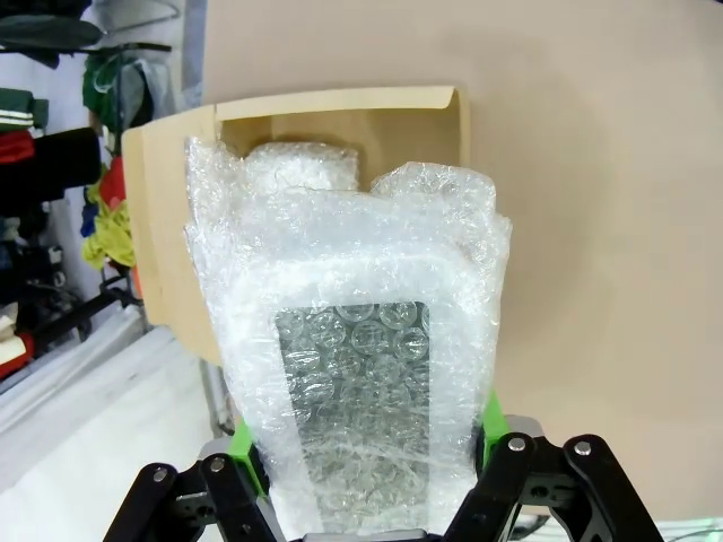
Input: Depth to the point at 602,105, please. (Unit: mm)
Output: approximately 274 millimeters
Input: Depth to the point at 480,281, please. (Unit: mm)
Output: approximately 98 millimeters
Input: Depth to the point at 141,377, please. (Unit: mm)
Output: approximately 1385 millimeters
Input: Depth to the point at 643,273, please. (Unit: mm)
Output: approximately 307 millimeters
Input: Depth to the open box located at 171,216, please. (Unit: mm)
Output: approximately 361 millimeters
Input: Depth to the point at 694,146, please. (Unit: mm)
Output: approximately 255 millimeters
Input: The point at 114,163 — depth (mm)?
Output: approximately 1340 millimeters
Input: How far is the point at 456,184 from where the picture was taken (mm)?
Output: approximately 117 millimeters
